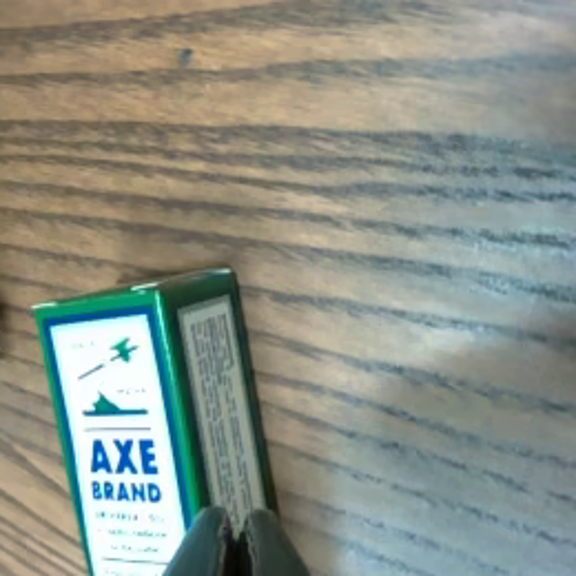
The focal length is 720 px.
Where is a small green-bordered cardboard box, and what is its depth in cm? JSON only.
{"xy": [142, 342], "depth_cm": 12.8}
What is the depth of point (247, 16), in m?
0.135
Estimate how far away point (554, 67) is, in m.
0.110
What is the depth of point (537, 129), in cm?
11.3
